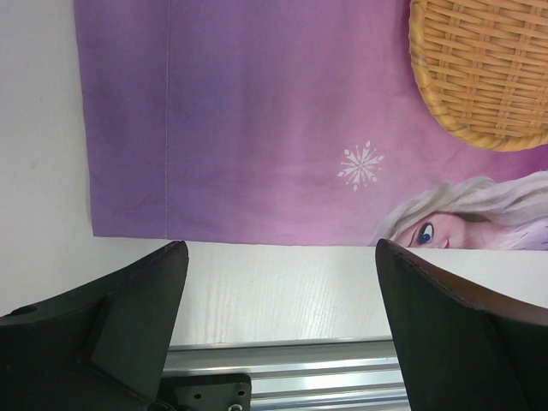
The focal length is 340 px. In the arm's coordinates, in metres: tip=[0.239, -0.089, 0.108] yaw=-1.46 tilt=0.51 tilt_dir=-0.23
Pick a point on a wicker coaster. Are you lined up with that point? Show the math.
Wicker coaster: pixel (480, 50)
Where the gripper would land: (257, 182)
Error right in the image ≈ 0.145 m
Error up in the image ≈ 0.084 m
Image right, in the arm's axes = (cos(yaw), sin(yaw)) = (cos(-1.46), sin(-1.46)) = (0.111, -0.994)
Image up, in the arm's axes = (-sin(yaw), cos(yaw)) = (0.994, 0.111)
Move = error right × image right + error up × image up = 0.145 × (0.111, -0.994) + 0.084 × (0.994, 0.111) = (0.100, -0.135) m
New position = tip + move = (0.239, -0.089) + (0.100, -0.135) = (0.339, -0.224) m
Distance to move = √(0.100² + (-0.135)²) = 0.168 m
Lined up (within 0.02 m)? 0.168 ≥ 0.02, so no
